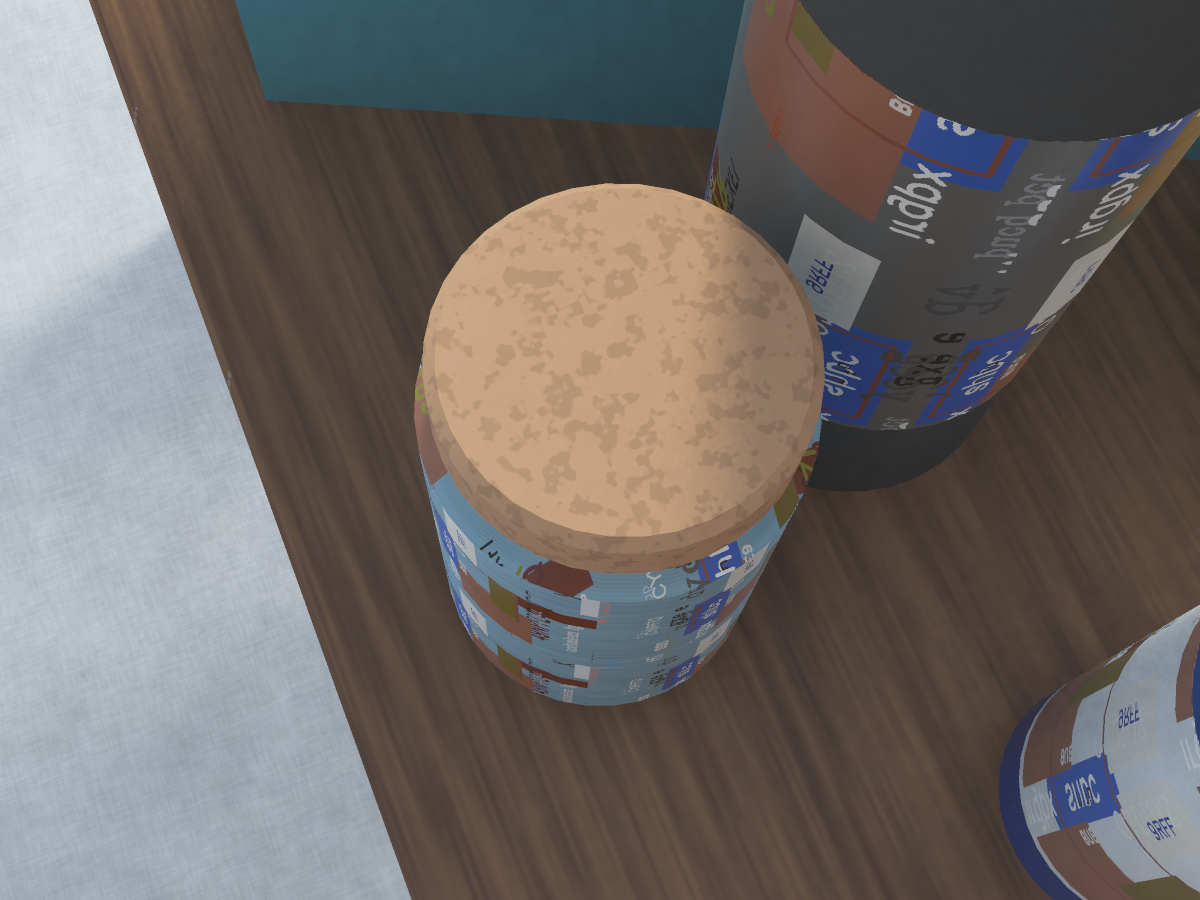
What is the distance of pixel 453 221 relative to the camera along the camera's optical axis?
0.363m

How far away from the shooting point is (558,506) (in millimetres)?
217

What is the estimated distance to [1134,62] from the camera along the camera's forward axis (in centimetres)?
18.4

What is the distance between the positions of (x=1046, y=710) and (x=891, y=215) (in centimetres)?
12.6

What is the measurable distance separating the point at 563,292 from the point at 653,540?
0.042m

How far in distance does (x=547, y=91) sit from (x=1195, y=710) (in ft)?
0.702

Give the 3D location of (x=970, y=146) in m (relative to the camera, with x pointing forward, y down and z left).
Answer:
(0.205, -0.042, -0.051)

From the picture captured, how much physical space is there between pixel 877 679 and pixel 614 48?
0.511 ft

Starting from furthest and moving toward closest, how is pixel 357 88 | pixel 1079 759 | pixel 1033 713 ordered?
pixel 357 88 > pixel 1033 713 > pixel 1079 759

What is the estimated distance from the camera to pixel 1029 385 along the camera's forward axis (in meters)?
0.353

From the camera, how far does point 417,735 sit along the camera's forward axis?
0.320 meters

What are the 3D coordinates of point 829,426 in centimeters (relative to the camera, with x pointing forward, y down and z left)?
(30.7, -0.5, -4.7)

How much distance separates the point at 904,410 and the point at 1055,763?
0.242ft

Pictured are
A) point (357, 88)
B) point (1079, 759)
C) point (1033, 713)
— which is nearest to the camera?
point (1079, 759)

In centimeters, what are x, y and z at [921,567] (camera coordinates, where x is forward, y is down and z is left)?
(33.7, 2.7, -7.3)

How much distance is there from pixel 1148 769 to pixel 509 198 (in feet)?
0.661

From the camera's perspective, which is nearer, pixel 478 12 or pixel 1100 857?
pixel 1100 857

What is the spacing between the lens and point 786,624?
0.331m

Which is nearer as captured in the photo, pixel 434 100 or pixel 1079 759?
pixel 1079 759

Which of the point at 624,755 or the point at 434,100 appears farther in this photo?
the point at 434,100

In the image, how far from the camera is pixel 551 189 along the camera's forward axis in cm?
36.7

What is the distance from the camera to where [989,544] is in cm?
33.9

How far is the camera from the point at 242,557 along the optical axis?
126.7 cm
